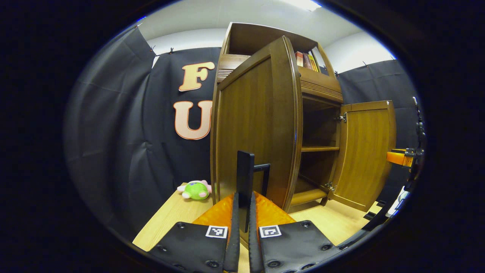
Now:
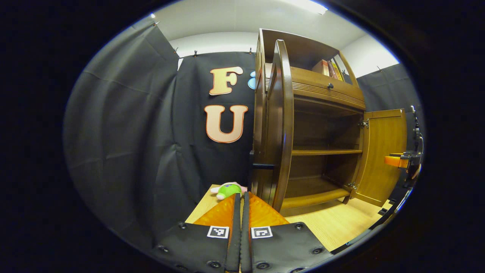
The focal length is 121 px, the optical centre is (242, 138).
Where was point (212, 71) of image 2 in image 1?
[184, 67]
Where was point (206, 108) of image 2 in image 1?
[175, 105]
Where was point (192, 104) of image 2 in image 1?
[163, 101]
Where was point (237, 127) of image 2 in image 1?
[204, 123]
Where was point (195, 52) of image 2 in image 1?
[171, 49]
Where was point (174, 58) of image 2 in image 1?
[149, 57]
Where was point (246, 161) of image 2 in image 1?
[213, 158]
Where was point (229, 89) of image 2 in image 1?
[199, 85]
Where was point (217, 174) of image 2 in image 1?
[187, 172]
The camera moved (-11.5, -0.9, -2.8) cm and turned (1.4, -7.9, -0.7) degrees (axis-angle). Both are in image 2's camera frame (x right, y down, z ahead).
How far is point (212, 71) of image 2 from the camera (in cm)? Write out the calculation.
Match in image 1: (184, 67)
Lens distortion: too large to triangulate
Depth by eye ≈ 90.3 cm
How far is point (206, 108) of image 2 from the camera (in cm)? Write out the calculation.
Match in image 1: (175, 105)
Lens distortion: too large to triangulate
Depth by eye ≈ 90.0 cm
